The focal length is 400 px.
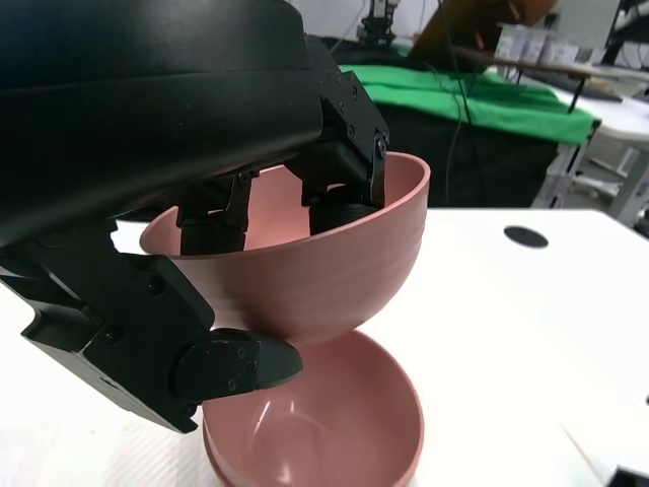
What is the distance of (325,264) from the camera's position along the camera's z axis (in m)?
0.121

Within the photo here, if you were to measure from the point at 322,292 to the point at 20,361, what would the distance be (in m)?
0.292

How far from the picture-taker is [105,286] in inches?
3.02

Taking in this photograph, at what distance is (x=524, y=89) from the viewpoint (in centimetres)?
94.3

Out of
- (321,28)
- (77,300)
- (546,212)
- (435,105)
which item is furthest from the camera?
(321,28)

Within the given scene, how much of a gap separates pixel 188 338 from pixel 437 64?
1142mm

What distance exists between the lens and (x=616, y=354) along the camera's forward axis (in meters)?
0.373

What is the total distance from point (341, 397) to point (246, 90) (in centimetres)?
22.6

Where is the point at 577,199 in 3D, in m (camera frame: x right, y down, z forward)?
(1.504, -0.270, 2.425)

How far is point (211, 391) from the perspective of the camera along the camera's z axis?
99 millimetres

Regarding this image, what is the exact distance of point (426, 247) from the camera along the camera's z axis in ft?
1.637

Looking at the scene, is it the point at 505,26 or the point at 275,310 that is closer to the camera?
the point at 275,310

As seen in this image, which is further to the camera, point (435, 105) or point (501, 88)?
point (501, 88)

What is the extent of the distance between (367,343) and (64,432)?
0.202m

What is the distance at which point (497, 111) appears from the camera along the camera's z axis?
833 millimetres

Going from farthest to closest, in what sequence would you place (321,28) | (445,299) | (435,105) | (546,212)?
1. (321,28)
2. (435,105)
3. (546,212)
4. (445,299)

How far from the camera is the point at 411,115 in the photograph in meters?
0.804

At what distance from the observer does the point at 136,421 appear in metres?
0.265

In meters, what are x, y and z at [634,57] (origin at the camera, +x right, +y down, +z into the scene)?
(1.890, -1.159, 2.474)

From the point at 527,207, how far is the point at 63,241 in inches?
41.15

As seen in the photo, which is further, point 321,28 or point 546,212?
point 321,28

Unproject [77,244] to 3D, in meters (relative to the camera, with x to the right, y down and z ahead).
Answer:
(-0.045, 0.000, 0.071)

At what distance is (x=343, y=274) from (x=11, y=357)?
308mm
